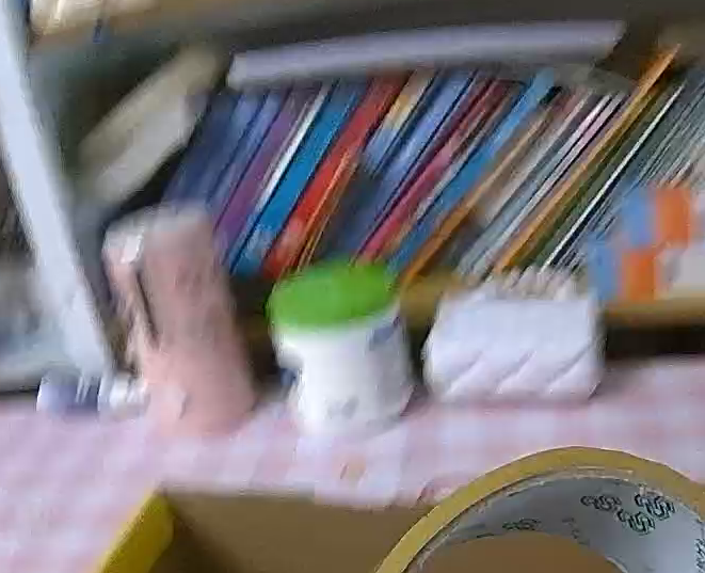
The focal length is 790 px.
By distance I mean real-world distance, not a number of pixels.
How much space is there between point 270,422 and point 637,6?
47.6 cm

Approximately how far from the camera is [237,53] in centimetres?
67.9

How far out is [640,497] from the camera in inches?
4.99

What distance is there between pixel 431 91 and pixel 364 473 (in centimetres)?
32.1

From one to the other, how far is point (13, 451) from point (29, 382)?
160 mm

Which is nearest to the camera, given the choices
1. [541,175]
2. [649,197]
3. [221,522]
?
[221,522]

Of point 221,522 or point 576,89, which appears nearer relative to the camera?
point 221,522

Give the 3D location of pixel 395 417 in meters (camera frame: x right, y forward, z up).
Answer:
(0.031, 0.577, -0.095)

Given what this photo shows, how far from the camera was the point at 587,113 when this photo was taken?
24.88 inches

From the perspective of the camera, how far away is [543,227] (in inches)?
26.33

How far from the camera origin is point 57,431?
26.16 inches

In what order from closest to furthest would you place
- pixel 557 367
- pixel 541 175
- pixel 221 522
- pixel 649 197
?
pixel 221 522 < pixel 557 367 < pixel 649 197 < pixel 541 175

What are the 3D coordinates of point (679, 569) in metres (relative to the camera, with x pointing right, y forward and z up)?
(0.060, 0.130, -0.049)

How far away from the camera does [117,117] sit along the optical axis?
676 mm

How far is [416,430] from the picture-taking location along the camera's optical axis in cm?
56.3

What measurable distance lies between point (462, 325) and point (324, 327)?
103 millimetres

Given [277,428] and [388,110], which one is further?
[388,110]

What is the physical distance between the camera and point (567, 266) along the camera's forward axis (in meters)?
0.67

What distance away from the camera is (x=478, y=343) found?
22.11 inches

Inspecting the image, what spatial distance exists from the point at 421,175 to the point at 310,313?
0.612 ft

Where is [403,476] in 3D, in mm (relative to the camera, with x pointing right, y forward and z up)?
(34, 512, -124)

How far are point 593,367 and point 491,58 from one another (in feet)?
0.85

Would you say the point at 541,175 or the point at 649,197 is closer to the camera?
the point at 649,197
